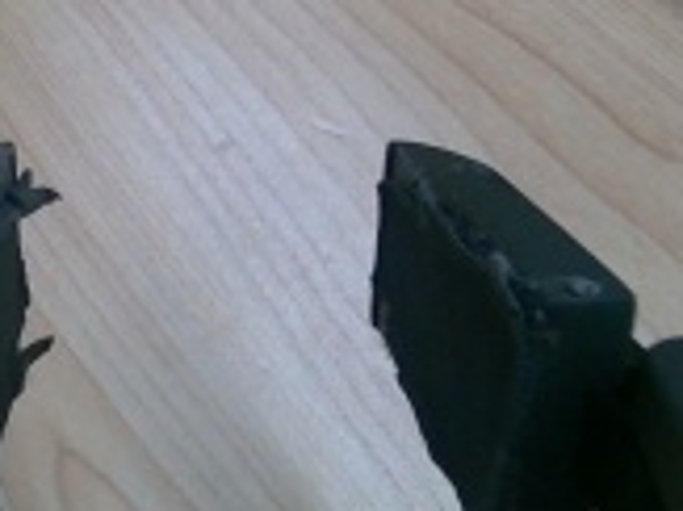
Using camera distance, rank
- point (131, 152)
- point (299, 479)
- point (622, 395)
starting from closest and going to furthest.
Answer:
point (622, 395)
point (299, 479)
point (131, 152)

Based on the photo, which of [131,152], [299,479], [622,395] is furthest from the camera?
[131,152]

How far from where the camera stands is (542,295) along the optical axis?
0.254ft

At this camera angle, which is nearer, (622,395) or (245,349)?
(622,395)

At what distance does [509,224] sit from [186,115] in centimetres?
11.8

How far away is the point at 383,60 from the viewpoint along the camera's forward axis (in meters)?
0.201

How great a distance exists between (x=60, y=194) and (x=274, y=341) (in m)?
0.054

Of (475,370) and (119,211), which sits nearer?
(475,370)

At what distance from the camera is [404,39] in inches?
8.01

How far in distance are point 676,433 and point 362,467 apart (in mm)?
99

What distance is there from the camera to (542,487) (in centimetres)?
8.4

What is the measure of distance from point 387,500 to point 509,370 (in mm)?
90

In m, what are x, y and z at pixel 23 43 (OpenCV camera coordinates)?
(-0.072, -0.048, 0.197)

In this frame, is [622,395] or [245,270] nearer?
[622,395]

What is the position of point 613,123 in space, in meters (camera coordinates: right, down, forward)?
(0.053, -0.027, 0.197)

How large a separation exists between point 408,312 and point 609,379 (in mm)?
23

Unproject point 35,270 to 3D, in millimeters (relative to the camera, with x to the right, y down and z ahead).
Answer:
(-61, 3, 175)

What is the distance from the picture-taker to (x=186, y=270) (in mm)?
178

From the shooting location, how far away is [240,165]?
7.41 inches

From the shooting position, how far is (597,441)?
83 millimetres

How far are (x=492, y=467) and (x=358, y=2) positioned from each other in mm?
144

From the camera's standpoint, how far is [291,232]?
0.600ft

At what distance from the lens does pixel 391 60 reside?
0.660 feet
